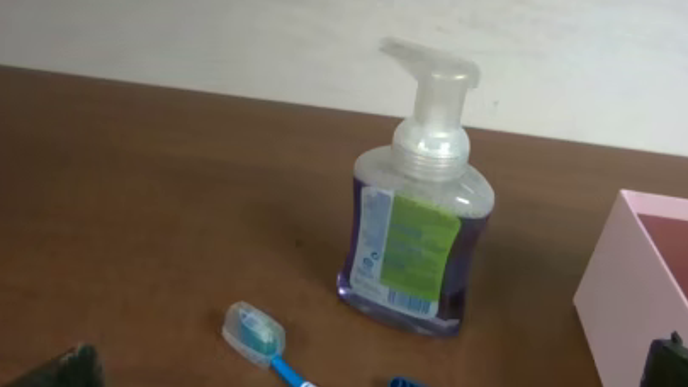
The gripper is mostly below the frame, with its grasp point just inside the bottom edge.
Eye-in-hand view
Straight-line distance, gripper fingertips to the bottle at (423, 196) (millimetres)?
About 199 millimetres from the bottle at (423, 196).

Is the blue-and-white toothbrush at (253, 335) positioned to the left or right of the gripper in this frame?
The answer is left.

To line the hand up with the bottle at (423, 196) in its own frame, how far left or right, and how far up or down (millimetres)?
It's 24 millimetres right and 65 millimetres down in the gripper's frame.

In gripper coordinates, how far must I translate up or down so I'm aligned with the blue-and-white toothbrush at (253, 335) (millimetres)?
It's 137 millimetres down in the gripper's frame.

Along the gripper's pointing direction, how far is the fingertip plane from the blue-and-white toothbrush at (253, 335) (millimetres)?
The blue-and-white toothbrush at (253, 335): 160 millimetres.

